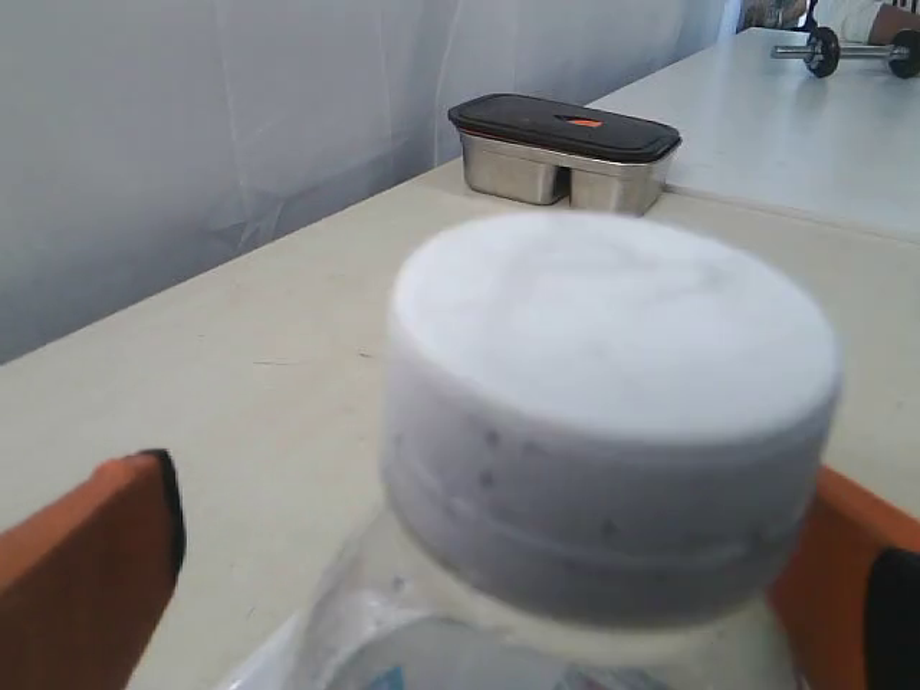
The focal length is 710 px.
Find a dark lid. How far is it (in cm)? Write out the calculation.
Position in the image: (525, 121)
Edge pixels: (456, 106), (673, 149)
Span in pixels = sqrt((673 - 456)^2 + (149 - 106)^2) = 221 px
Real span ≈ 23.6 cm
Distance = focal length * real span / span in pixels = 710 * 23.6 / 221 = 75.8 cm
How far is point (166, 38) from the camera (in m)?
0.55
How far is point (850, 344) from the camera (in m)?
0.51
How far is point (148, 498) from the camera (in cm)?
10.7
